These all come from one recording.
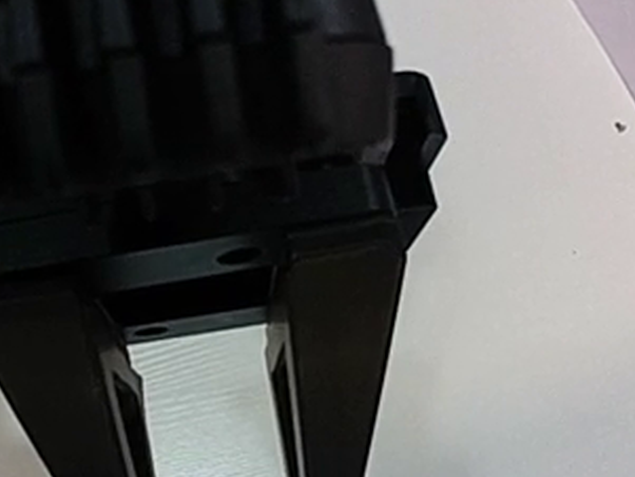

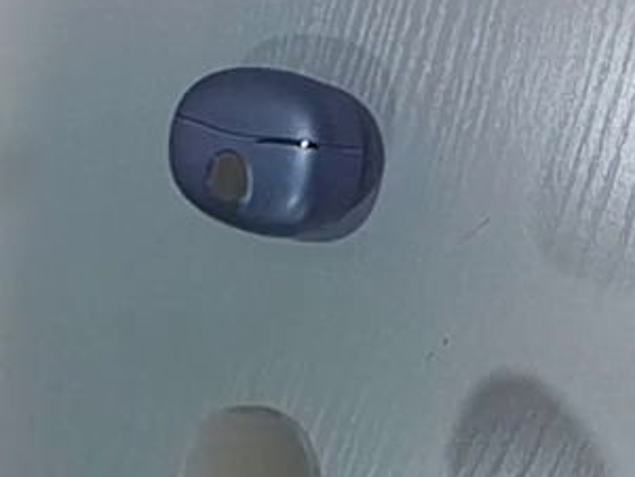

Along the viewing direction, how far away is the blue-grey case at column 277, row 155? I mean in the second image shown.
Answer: Close to 19.1cm.
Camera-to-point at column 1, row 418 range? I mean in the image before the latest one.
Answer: About 35.8cm.
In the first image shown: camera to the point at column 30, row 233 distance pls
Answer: Its depth is about 10.9cm.
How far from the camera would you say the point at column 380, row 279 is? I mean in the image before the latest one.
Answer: The depth is 11.7cm.
